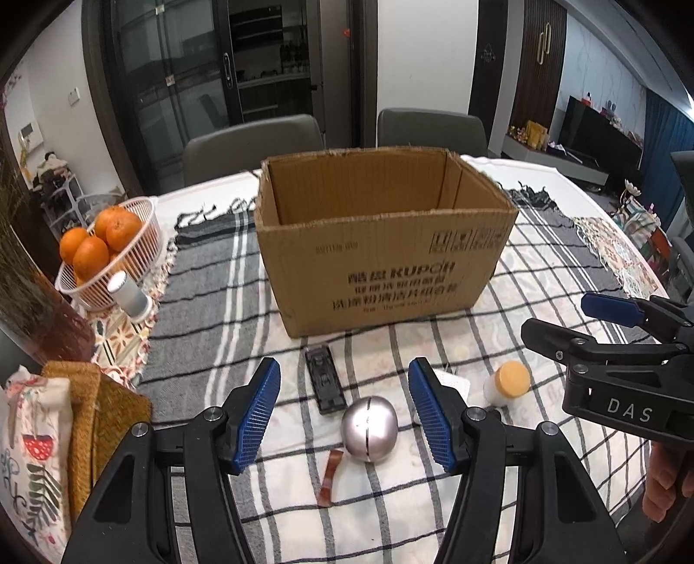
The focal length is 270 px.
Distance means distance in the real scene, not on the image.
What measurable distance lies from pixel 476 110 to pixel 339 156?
10.891 feet

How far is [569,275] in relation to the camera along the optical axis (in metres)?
0.348

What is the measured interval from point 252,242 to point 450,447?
0.402m

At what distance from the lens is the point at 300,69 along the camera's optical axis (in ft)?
7.645

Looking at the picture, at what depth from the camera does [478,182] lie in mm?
251

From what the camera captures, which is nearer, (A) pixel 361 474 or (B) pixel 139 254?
(A) pixel 361 474

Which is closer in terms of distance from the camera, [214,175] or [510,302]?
[510,302]

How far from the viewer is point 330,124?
1405 millimetres

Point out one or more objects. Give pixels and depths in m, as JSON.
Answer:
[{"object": "small white cylinder", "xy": [130, 295], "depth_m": 0.285}, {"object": "silver ball", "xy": [370, 427], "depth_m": 0.208}, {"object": "open cardboard box", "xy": [382, 256], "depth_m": 0.212}, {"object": "small brown strip", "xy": [330, 477], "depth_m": 0.188}, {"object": "orange lid", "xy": [508, 382], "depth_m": 0.214}, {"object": "black clip", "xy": [324, 380], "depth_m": 0.220}]

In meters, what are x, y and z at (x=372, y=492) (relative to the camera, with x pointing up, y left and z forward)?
(-0.179, -0.026, 0.193)

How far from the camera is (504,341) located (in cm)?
28.3

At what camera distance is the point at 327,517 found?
7.00 inches

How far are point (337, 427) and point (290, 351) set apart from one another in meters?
0.098

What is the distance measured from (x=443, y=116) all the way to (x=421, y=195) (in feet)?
1.700

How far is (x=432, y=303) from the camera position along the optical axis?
281mm

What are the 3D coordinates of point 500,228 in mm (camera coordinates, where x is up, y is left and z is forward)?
(60, -141, 206)

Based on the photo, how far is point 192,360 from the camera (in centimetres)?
27.6

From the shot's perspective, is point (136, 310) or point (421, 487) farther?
point (136, 310)
